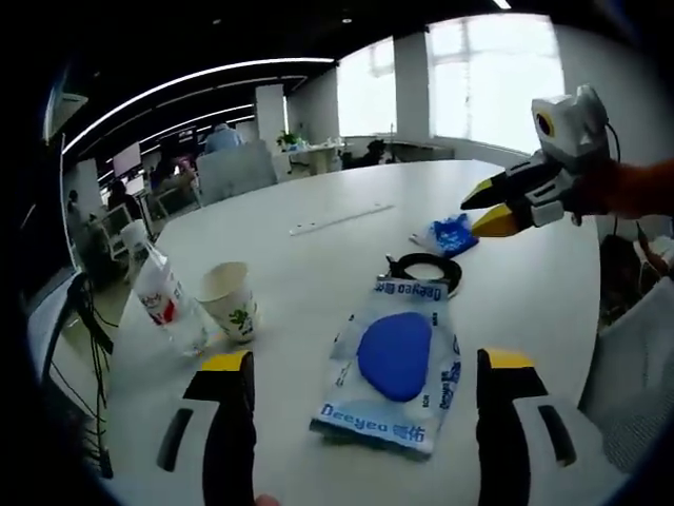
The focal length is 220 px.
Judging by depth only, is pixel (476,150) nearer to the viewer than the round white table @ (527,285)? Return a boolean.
false
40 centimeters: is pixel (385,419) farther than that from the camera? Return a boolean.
false
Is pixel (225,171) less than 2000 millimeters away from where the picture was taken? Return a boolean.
true
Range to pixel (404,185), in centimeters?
Looking through the camera, pixel (404,185) is about 80.4 centimeters away.
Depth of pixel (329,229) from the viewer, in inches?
The estimated depth of pixel (329,229) from the camera is 19.6 inches.
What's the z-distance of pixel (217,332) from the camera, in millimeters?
From the lens, pixel (217,332) is about 248 millimeters away.
